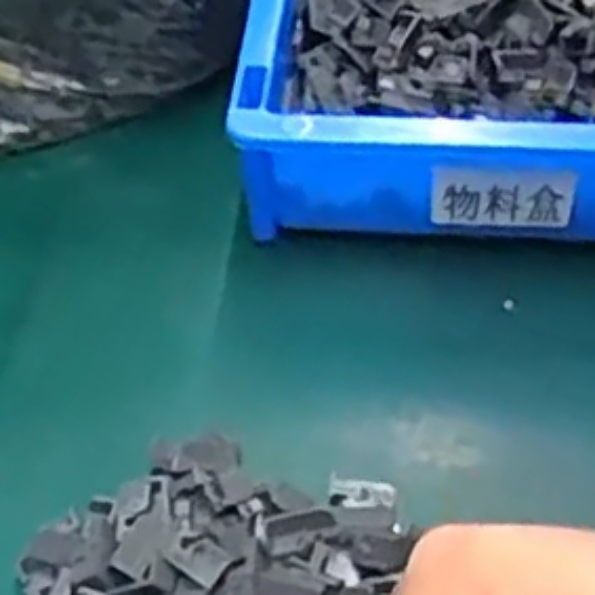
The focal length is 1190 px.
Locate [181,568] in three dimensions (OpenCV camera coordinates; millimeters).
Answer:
(-34, 80, 354)

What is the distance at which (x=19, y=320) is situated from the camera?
1.469 ft

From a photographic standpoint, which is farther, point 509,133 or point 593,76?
point 593,76

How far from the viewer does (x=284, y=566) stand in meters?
0.352

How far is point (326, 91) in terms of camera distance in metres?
0.461

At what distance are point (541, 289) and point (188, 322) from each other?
0.131 m

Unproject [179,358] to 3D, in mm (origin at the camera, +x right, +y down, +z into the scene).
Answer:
(-42, 22, 430)

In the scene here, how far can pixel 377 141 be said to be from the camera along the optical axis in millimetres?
397

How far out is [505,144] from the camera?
0.394 metres

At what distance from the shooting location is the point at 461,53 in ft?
1.516

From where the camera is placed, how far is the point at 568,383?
1.410 feet

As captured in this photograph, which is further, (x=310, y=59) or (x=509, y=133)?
(x=310, y=59)

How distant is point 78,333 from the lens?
1.446ft

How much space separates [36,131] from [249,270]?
114 millimetres

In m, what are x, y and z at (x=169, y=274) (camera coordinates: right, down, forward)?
(-0.048, -0.009, 0.452)

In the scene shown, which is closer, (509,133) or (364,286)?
(509,133)

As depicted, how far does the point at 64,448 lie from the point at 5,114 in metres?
0.158

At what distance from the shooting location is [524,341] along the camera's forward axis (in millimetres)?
435

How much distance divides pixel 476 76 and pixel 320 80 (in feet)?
0.197

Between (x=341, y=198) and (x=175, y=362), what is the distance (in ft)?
0.277

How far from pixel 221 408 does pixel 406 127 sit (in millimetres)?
115
